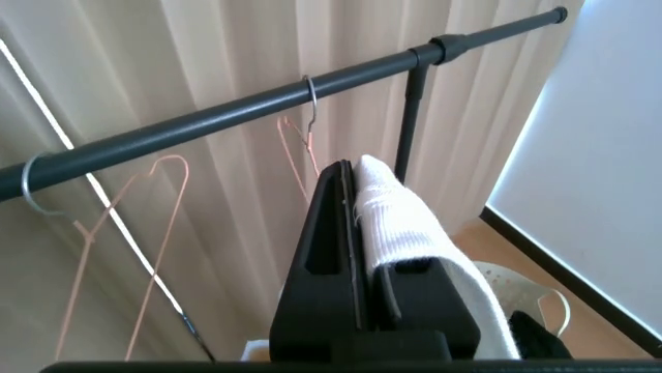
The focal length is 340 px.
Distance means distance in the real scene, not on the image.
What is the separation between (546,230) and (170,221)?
1505 millimetres

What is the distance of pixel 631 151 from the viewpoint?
110.5 cm

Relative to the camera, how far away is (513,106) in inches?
49.13

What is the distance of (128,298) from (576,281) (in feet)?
5.452

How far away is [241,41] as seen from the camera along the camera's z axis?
596 millimetres

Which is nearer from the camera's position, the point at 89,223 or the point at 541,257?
the point at 89,223

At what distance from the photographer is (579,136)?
1225mm

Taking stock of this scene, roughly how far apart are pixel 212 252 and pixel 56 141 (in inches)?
17.65

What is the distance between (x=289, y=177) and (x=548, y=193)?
1173 mm

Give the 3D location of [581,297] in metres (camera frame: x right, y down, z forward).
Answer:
(1.087, 0.481, 1.434)

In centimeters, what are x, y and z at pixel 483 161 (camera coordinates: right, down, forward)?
(64.2, -9.9, 139.2)

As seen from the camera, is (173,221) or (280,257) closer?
(173,221)

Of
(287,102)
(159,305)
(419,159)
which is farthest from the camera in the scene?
(419,159)

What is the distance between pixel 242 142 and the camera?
2.328 ft

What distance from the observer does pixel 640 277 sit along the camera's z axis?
1218 mm

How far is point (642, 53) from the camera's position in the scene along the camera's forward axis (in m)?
0.995

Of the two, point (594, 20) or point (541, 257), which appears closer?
point (594, 20)

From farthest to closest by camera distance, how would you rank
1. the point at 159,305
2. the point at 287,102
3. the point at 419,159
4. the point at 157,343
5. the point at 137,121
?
the point at 419,159
the point at 157,343
the point at 159,305
the point at 137,121
the point at 287,102

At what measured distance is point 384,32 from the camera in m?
0.714

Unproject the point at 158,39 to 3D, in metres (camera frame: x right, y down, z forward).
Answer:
(-0.251, -0.216, 0.505)

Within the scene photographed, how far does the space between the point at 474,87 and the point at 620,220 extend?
768 mm

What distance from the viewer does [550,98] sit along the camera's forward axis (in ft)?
4.139

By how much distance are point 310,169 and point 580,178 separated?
109.5 centimetres
